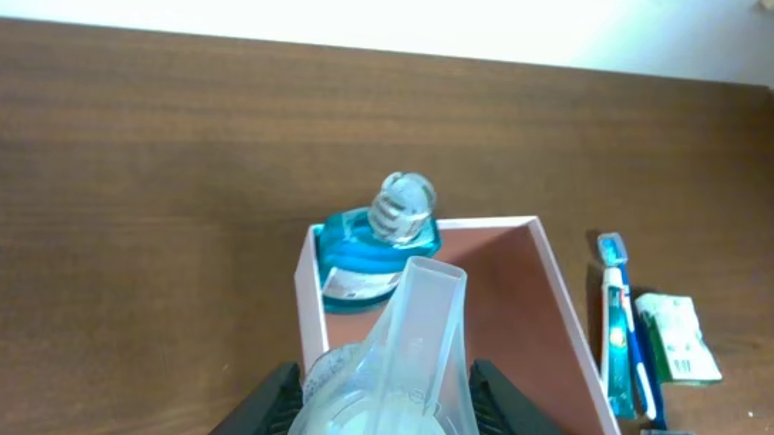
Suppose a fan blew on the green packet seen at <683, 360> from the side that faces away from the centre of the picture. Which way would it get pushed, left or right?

Left.

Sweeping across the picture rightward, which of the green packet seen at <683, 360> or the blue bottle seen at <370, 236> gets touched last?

The green packet.

